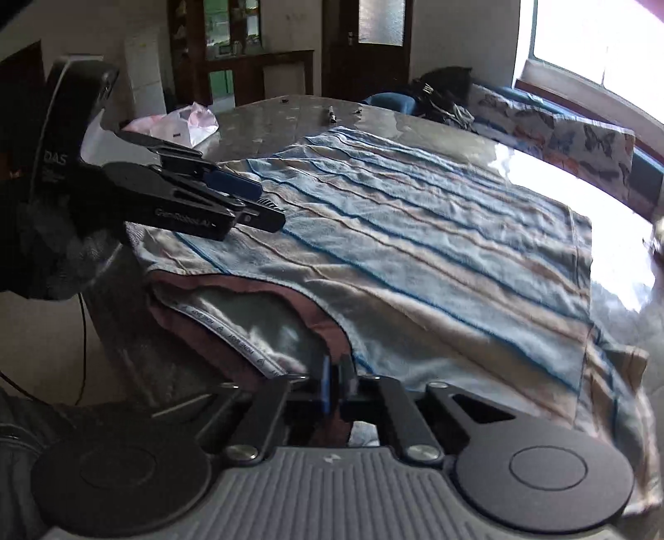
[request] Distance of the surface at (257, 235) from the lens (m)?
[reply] about 0.256 metres
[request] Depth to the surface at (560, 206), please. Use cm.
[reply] about 33.0 centimetres
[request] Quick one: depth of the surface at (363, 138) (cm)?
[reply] about 45.1 centimetres
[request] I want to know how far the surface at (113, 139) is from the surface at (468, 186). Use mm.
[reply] about 384 millimetres
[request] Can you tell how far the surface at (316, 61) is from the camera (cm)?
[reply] about 225.8 centimetres
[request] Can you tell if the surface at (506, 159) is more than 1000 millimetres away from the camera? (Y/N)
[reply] N
